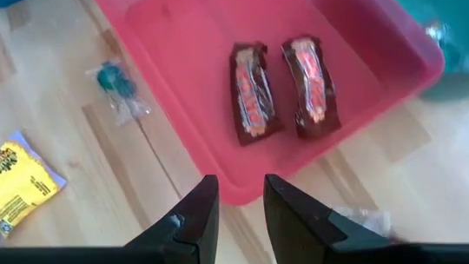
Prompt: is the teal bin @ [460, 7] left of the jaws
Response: no

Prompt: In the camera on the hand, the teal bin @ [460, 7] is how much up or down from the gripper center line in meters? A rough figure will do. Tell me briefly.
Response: Around 0.08m up, I think.

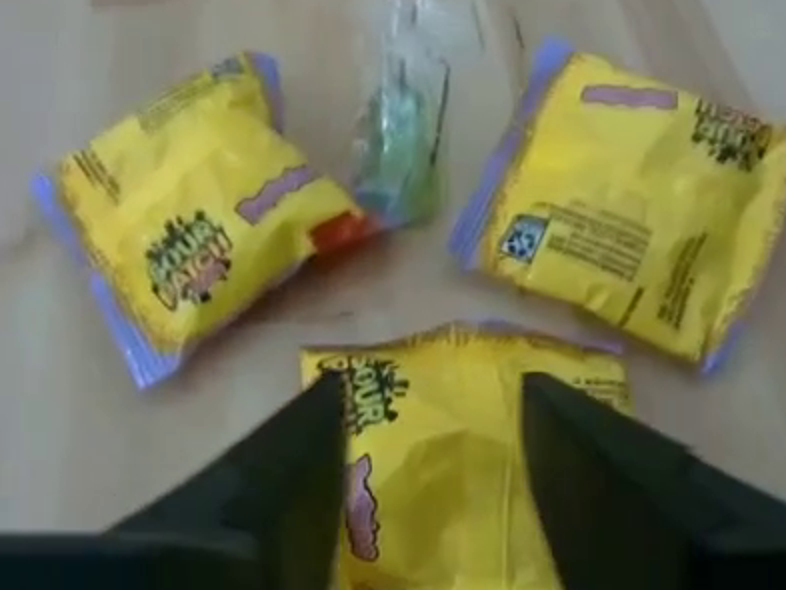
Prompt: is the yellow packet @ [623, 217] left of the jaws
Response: no

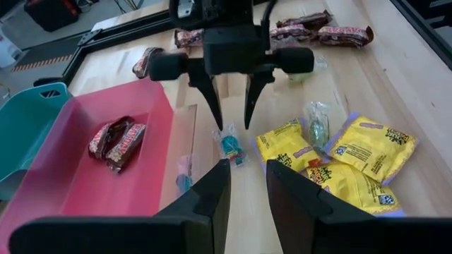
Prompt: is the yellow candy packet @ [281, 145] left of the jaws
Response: no

